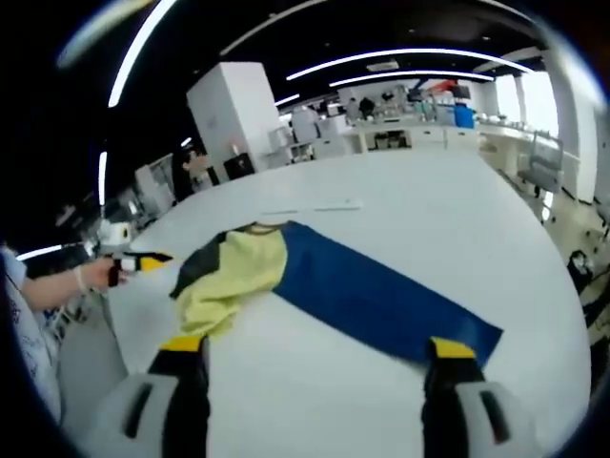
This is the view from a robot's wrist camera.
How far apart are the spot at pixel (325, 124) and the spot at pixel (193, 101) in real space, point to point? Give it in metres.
Roughly 2.455 m.

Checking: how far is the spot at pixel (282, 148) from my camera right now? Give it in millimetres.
Somewhere near 2521 mm.

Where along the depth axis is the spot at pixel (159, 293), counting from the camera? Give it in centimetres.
40.4 cm.

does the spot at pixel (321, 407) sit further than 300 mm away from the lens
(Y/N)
N

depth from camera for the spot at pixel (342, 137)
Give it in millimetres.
Around 2156 mm.

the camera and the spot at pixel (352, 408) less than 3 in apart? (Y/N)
N

